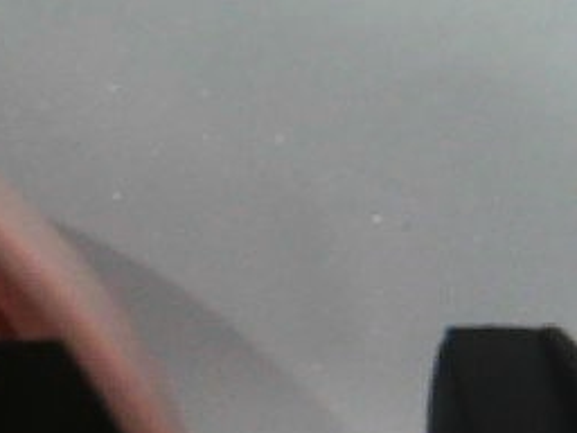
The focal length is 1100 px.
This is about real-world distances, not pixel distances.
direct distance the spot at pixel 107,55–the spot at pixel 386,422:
0.061 m
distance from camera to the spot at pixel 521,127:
0.142 m
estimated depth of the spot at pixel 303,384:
0.150 m
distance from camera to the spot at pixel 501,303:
0.147 m
